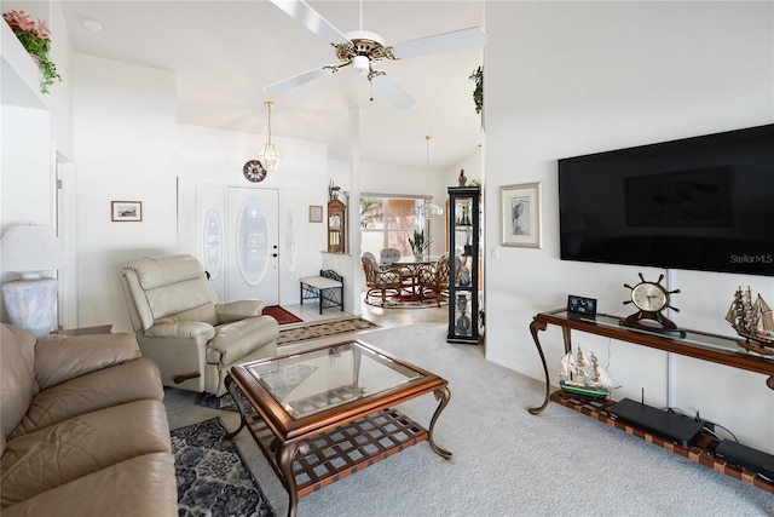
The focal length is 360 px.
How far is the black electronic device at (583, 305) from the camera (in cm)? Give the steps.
Edge pixels: (566, 306), (597, 306)
Real size ≈ 20.8 cm
Apparent size = 597 - 566 = 31 px
Distance from the camera = focal length * real size / apparent size = 360 * 20.8 / 31 = 241.5 cm
